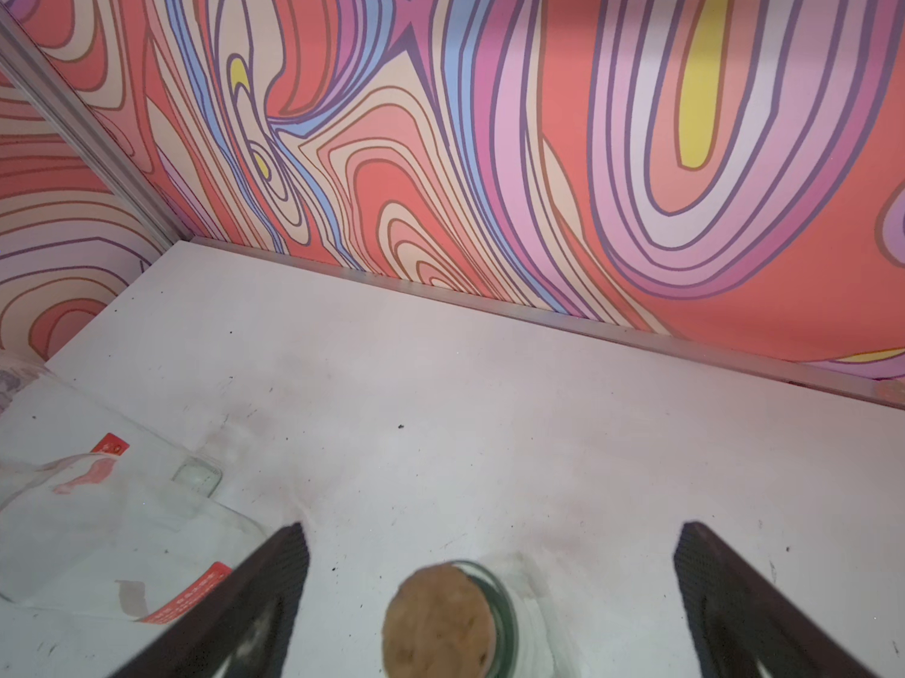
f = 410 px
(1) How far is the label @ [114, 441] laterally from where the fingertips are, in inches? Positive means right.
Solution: -11.4
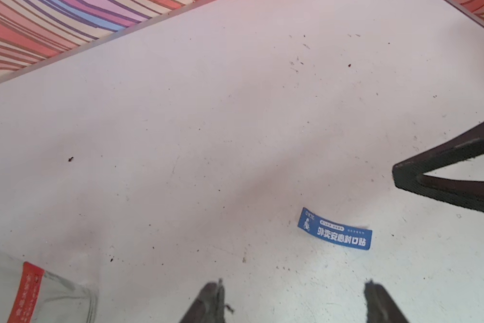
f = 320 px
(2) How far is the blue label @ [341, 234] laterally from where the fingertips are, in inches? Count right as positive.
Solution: 2.1
